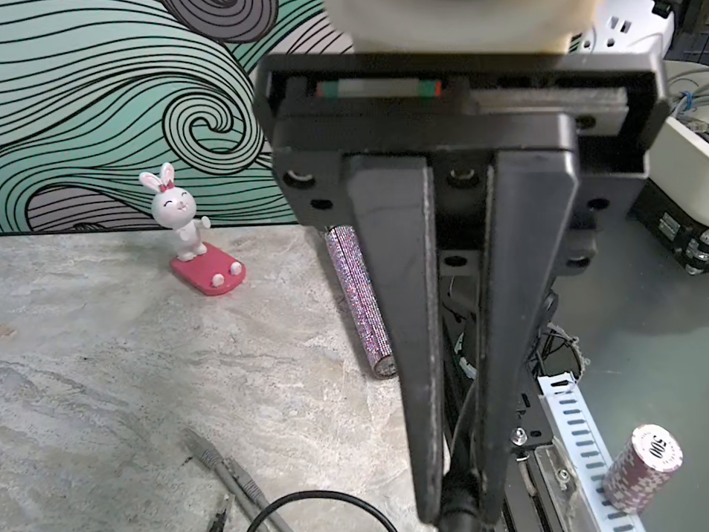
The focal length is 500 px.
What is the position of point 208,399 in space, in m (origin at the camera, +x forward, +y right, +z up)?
(0.476, -0.125, -0.115)

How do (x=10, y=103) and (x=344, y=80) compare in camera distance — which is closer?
(x=344, y=80)

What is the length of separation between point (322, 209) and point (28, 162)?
0.653 m

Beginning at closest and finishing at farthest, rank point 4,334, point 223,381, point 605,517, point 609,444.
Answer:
point 605,517 < point 609,444 < point 223,381 < point 4,334

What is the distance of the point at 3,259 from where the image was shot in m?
0.615

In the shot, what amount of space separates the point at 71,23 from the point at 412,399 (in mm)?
620

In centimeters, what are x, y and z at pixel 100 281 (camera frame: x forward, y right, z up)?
(58.9, -25.7, -2.0)

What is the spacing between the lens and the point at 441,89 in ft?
0.380

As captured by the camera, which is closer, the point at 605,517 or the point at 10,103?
the point at 605,517

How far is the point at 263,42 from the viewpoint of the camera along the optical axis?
61.8 cm

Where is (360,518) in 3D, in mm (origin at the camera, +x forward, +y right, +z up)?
(388, 7, -187)

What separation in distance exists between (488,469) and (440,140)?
0.227ft

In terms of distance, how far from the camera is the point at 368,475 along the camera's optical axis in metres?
0.415

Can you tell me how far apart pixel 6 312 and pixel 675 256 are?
761 mm

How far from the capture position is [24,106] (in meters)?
0.641

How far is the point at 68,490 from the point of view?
1.374 ft

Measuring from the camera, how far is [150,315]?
55.2 cm

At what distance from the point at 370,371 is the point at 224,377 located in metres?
0.135

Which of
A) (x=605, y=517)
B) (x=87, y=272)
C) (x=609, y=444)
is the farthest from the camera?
(x=87, y=272)

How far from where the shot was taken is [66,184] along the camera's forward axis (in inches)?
27.37

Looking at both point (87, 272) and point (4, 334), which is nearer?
point (4, 334)

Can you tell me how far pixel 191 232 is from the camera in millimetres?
577
